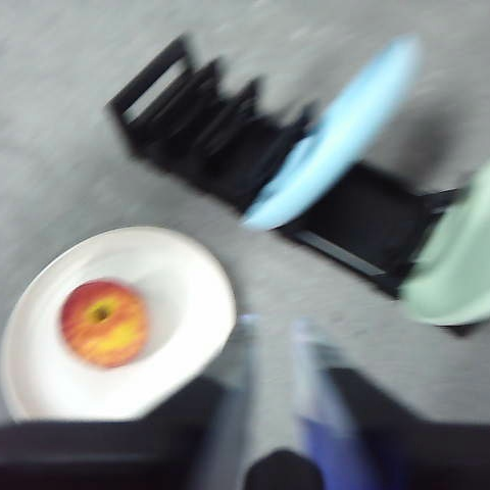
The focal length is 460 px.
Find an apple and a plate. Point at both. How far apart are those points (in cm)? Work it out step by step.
Apple: pixel (103, 321), depth: about 37.0 cm
Plate: pixel (183, 285), depth: about 44.6 cm
Difference in the image plane: about 5.3 cm
Depth difference = 44.6 - 37.0 = 7.6 cm
Total distance = sqrt(difference in the image plane^2 + depth difference^2) = sqrt(5.3^2 + 7.6^2) = 9.3 cm
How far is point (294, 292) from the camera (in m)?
0.45
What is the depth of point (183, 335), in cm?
42.4
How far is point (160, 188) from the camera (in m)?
0.51
